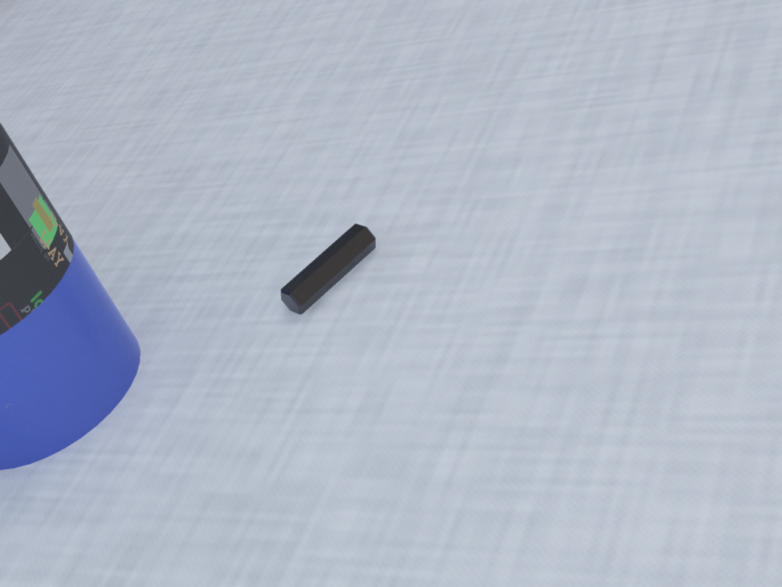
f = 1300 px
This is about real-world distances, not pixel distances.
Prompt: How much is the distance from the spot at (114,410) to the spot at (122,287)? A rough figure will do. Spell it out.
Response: six centimetres

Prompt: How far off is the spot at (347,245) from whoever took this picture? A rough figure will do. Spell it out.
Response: thirty-seven centimetres

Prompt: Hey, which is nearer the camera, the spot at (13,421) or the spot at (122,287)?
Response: the spot at (13,421)

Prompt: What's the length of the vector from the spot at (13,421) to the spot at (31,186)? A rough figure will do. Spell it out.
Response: six centimetres

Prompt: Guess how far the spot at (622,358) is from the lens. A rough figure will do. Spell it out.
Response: thirty centimetres

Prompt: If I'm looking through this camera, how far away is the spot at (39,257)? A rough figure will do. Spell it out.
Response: thirty-four centimetres

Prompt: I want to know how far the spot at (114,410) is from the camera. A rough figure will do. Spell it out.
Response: thirty-six centimetres

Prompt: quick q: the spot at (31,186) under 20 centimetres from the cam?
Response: nope

